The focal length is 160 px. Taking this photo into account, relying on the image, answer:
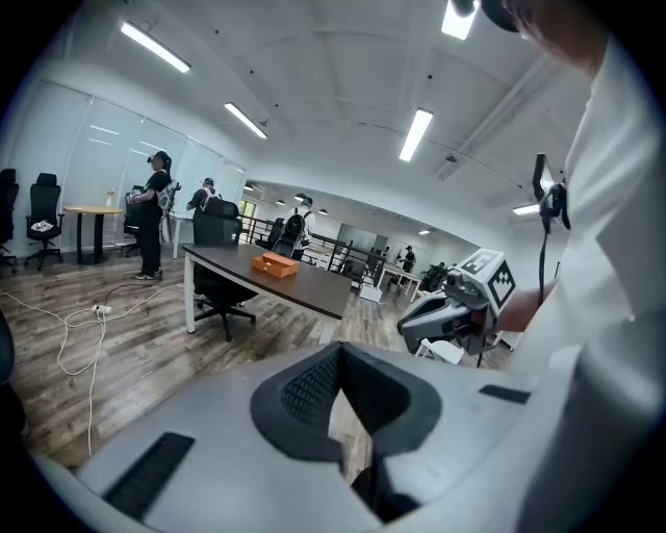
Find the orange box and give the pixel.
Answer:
(274, 264)

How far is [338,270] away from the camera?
3974 mm

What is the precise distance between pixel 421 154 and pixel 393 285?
3956mm

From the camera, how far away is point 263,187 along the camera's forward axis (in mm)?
5293

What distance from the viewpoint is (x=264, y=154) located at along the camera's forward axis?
370.8 cm

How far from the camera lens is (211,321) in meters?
1.297

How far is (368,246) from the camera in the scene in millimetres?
5049

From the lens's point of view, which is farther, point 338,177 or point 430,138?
point 338,177

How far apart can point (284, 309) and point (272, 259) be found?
1.137 metres

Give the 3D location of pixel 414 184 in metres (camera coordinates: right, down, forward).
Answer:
(1.896, -1.931, 3.253)

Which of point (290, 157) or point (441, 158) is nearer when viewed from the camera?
point (441, 158)

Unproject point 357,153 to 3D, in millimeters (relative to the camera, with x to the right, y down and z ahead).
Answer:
(542, -2690, 3265)

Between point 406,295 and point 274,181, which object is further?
point 406,295

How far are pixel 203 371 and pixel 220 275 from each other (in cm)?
77.5

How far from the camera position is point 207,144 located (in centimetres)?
248.9

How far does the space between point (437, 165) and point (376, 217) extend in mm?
2315

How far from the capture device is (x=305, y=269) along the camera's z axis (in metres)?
1.367

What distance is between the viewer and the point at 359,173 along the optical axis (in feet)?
11.178
